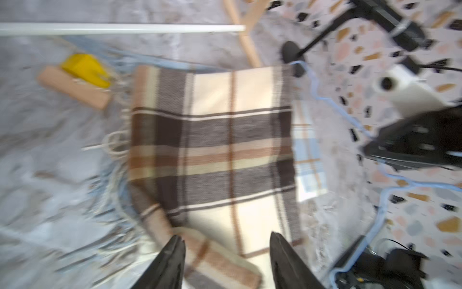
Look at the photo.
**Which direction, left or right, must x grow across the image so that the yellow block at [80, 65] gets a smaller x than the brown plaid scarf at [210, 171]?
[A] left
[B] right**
B

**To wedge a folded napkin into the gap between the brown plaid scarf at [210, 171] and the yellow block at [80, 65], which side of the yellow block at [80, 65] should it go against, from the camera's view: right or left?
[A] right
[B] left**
A

